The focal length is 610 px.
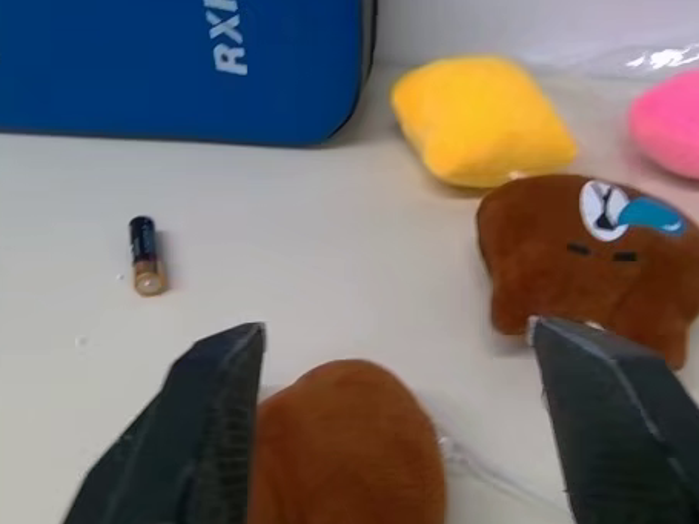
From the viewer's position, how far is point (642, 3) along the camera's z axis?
455 millimetres

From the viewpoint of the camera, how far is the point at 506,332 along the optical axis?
268 millimetres

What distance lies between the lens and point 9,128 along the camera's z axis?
405 millimetres

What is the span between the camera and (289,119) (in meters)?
0.39

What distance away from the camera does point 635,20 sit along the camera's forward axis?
1.518ft

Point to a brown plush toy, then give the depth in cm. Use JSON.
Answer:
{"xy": [346, 478], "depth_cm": 18.1}

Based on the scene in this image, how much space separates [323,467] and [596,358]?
0.393ft

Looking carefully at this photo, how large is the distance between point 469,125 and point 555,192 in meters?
0.09

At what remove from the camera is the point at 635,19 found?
46.3 centimetres

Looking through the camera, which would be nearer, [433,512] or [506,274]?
[433,512]

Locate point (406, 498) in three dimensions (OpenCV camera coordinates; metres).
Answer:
(0.018, 0.073, 0.184)

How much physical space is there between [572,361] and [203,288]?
0.24 m

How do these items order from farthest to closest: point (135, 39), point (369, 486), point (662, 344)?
1. point (135, 39)
2. point (662, 344)
3. point (369, 486)

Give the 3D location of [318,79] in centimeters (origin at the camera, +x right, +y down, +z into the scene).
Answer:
(-1.8, -11.1, 37.2)

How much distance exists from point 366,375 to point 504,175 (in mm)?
191

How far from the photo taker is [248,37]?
14.06 inches

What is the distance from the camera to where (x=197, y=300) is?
29.6cm

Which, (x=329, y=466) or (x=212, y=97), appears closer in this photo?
(x=329, y=466)
